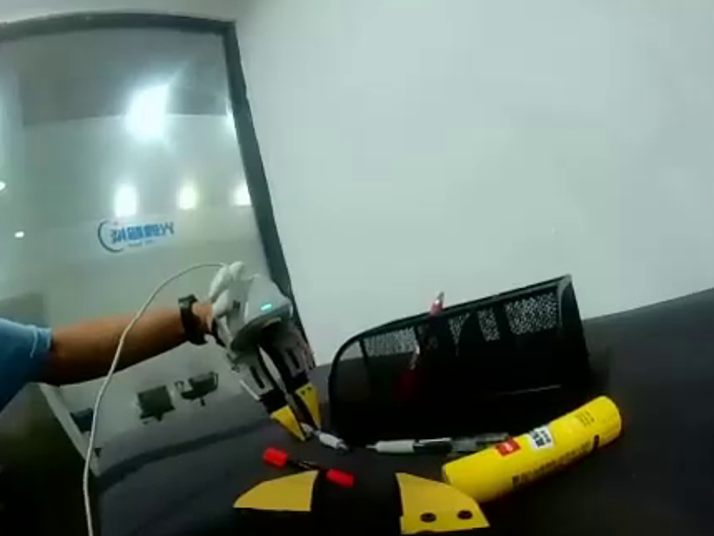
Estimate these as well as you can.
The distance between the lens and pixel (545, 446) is 15.2 cm.
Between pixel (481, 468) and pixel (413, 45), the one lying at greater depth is pixel (413, 45).
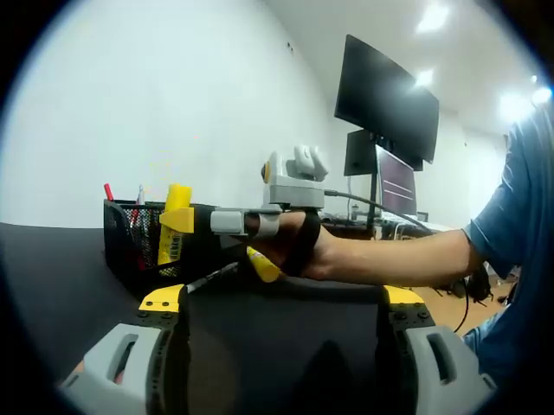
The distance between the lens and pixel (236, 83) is 77.0 cm.
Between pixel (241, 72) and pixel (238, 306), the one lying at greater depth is pixel (241, 72).
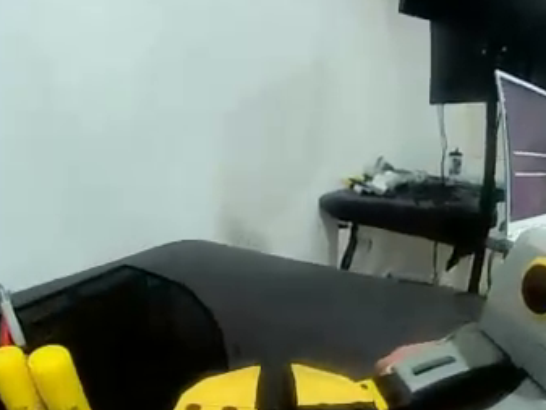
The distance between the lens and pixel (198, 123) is 79.5 cm.
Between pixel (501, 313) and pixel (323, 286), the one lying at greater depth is pixel (323, 286).
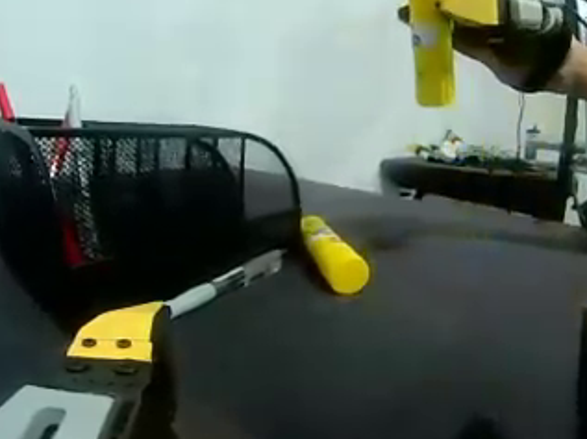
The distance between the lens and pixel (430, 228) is 45.2 cm.
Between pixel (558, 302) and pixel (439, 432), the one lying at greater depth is pixel (558, 302).
